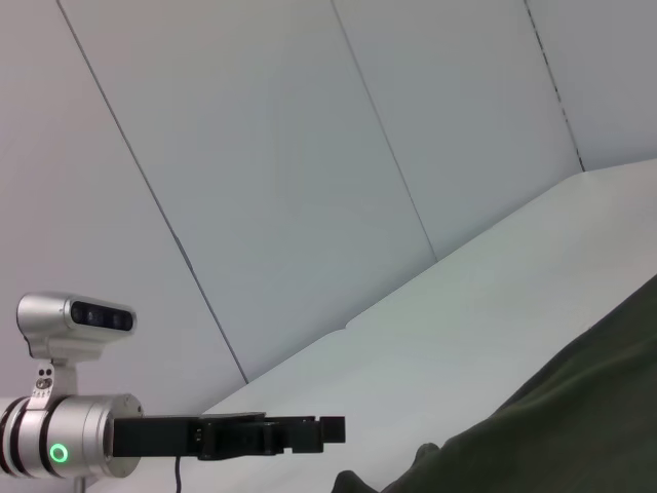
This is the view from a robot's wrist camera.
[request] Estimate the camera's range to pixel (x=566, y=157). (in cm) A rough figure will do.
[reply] 119
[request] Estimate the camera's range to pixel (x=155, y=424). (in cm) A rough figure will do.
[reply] 39
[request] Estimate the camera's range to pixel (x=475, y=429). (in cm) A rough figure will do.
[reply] 48
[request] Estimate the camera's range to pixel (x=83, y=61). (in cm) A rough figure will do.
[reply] 79
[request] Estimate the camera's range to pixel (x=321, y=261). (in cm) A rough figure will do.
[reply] 96
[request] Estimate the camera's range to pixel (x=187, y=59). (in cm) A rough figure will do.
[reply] 86
